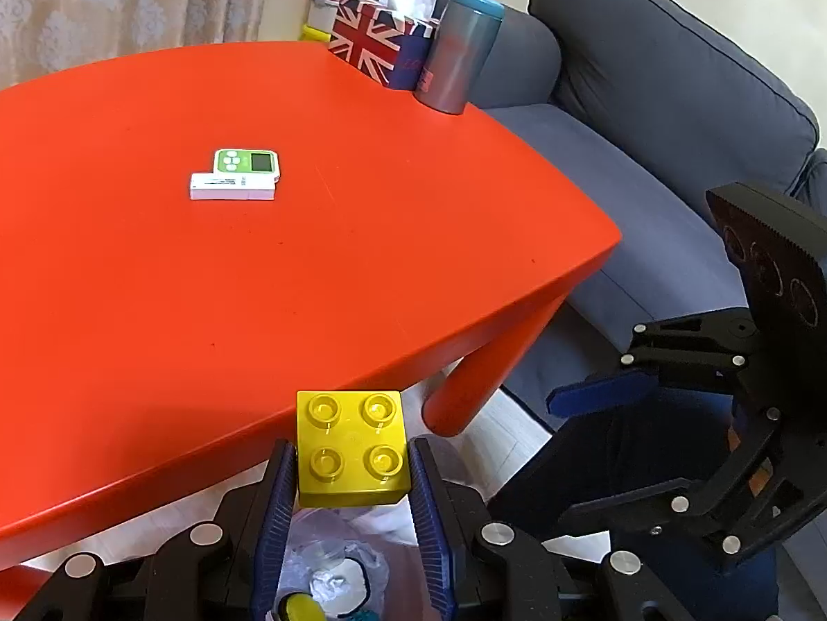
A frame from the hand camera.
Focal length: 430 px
Question: Suppose scene points in front of the lens get negative z values. Which object's z is the minimum of the two, the grey tumbler @ (x=472, y=18) or the yellow toy brick @ (x=353, y=460)?
Answer: The grey tumbler

Question: When resizing the outline of the Union Jack tissue box @ (x=380, y=43) to match the yellow toy brick @ (x=353, y=460), would a scale factor below 1 be an error?
Answer: No

Question: If a depth cutoff kept only the closer of the grey tumbler @ (x=472, y=18) and the yellow toy brick @ (x=353, y=460), would the grey tumbler @ (x=472, y=18) be cut out?
Answer: Yes

Question: True or false: the yellow toy brick @ (x=353, y=460) is not smaller than the Union Jack tissue box @ (x=380, y=43) in real life?
Answer: False

